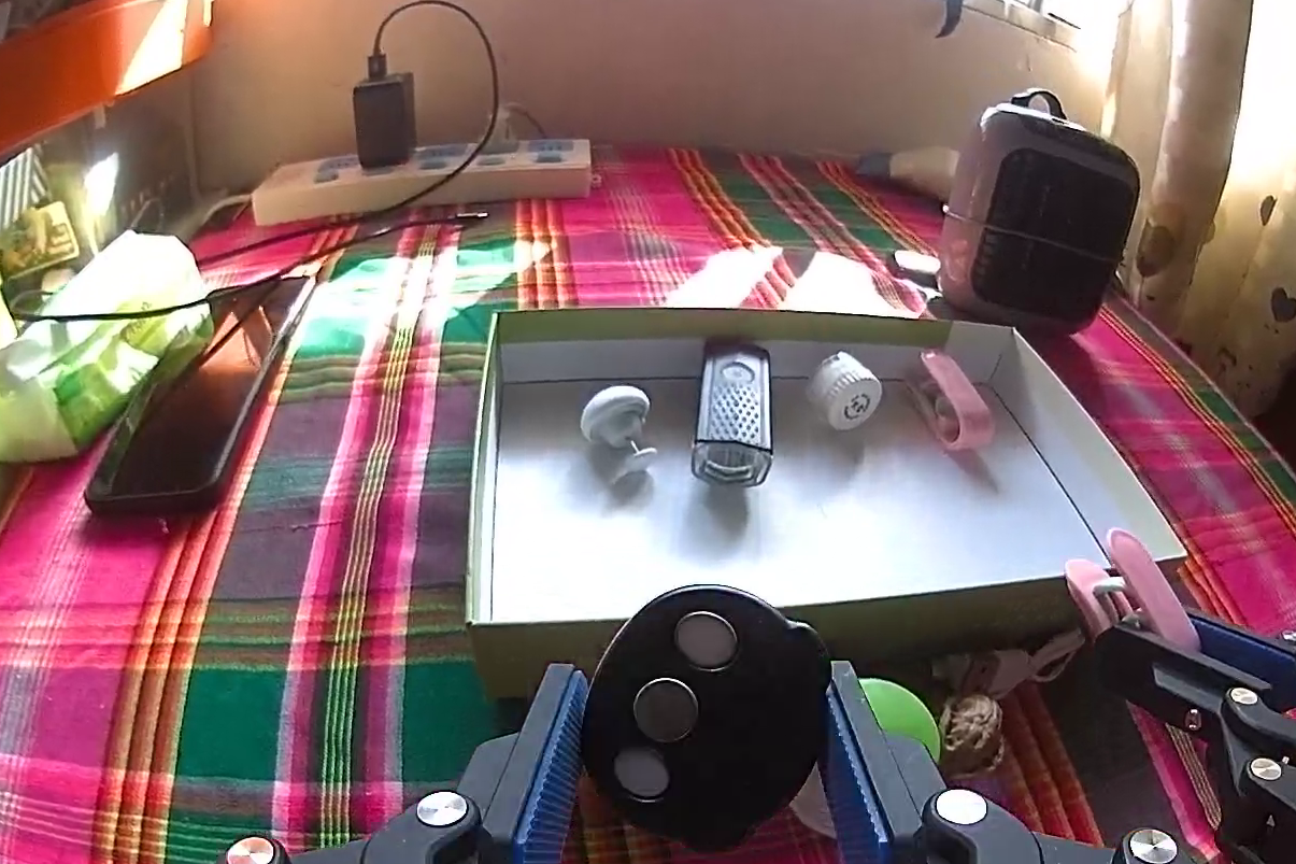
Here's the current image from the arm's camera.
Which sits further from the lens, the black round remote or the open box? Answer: Farther: the open box
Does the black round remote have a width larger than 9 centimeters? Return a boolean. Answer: False
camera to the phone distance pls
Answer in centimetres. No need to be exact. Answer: Somewhere near 23 centimeters.
